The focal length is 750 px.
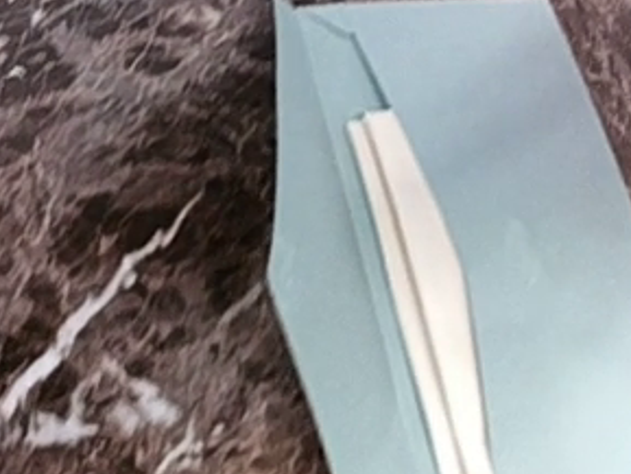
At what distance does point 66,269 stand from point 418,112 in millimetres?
130

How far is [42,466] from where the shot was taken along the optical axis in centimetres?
19.5

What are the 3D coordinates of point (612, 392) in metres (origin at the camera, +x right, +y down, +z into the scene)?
(0.100, 0.053, 0.237)

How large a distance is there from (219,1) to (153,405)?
15.1 cm

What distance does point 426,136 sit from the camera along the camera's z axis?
255 millimetres

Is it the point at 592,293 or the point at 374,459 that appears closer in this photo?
the point at 374,459

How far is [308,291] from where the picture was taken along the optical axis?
0.664ft

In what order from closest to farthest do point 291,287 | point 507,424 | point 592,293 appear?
point 291,287, point 507,424, point 592,293

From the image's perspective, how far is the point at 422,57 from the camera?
10.58 inches

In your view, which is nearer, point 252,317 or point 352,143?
point 252,317

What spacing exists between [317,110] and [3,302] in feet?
0.397

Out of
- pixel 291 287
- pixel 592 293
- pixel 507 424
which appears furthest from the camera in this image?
pixel 592 293

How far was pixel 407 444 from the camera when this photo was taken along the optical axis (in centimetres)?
22.2

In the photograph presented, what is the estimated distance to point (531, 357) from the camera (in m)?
0.233

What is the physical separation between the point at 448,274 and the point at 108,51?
139 millimetres

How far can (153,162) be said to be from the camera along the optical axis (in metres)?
0.239

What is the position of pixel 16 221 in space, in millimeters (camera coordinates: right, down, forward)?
(-93, -4, 220)

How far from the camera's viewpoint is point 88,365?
210 millimetres

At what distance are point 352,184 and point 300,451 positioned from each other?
0.089 meters

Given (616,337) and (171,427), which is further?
(616,337)

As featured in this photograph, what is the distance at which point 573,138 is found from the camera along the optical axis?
10.63 inches

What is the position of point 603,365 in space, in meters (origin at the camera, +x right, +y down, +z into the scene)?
(0.097, 0.044, 0.239)

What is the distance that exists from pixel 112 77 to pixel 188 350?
0.323 feet
